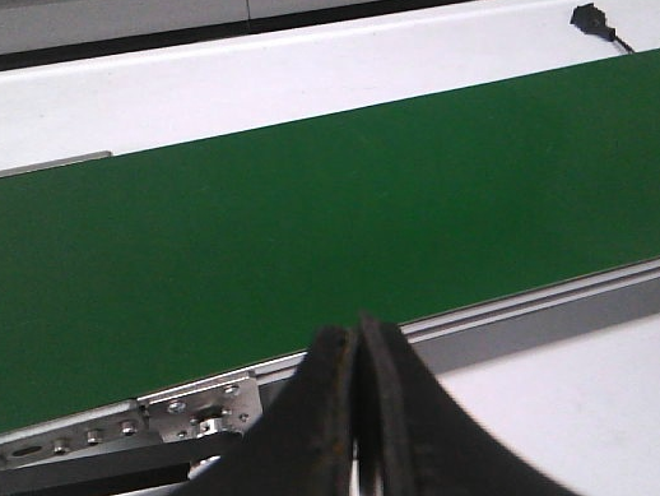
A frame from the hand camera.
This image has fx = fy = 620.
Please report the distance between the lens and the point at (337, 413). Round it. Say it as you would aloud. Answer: three inches
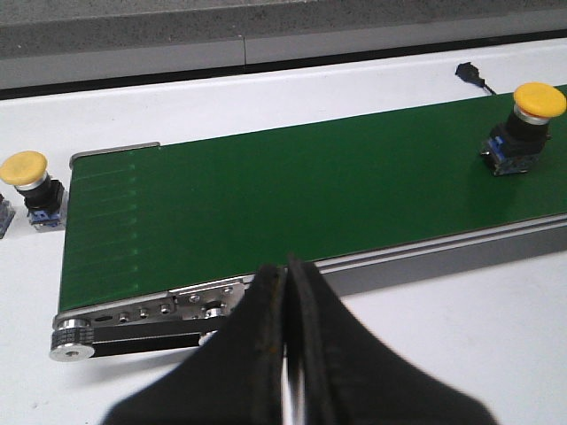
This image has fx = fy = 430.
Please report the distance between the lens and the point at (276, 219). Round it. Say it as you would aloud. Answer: fourteen inches
